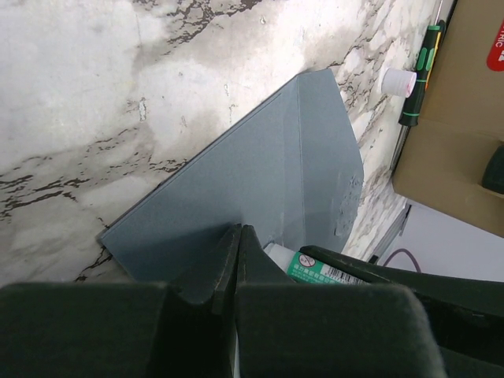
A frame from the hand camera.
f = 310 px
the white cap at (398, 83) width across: 2.4 centimeters.
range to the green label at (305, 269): 17.3 centimeters.
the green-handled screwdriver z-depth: 33.0 centimeters.
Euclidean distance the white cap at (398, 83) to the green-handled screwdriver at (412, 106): 10.2 centimeters.
